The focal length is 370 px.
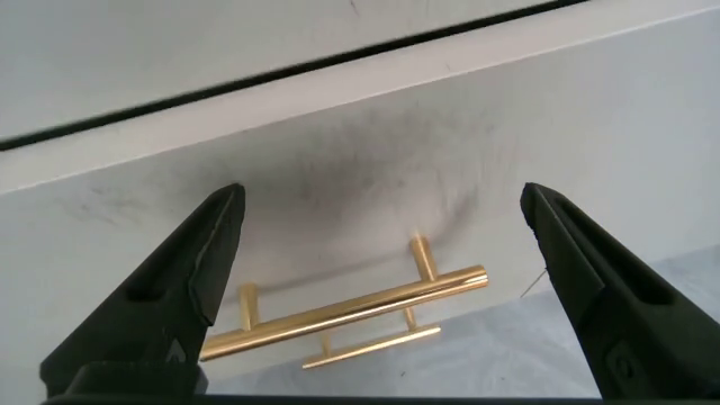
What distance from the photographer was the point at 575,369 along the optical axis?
0.562 metres

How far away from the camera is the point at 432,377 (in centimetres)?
57.8

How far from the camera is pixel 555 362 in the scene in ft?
1.862

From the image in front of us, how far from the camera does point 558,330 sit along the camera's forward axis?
590mm

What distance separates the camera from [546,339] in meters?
0.586

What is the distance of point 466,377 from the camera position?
0.572 m

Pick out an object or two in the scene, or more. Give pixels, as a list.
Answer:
- gold handle (350, 306)

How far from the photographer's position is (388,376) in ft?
1.923

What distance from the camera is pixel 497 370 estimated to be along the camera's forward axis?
22.49 inches
